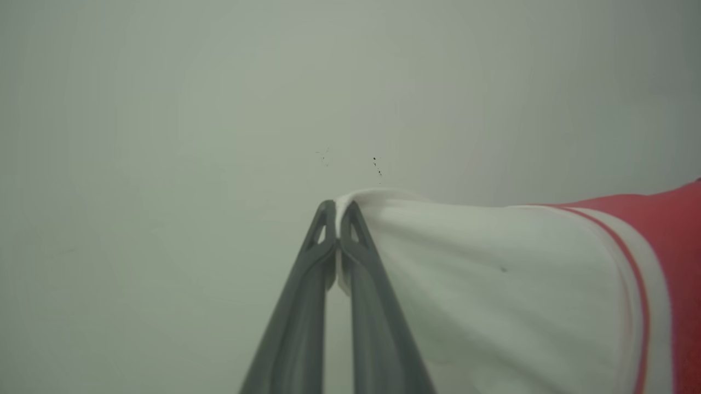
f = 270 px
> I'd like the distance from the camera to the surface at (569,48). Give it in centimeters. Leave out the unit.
54.6
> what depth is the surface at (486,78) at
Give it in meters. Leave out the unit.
0.524
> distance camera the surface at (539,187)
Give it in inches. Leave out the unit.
19.3
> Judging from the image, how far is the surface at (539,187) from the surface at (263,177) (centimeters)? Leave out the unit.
49.8
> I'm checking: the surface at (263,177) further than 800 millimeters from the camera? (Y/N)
N
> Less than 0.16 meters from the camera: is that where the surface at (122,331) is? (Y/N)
N
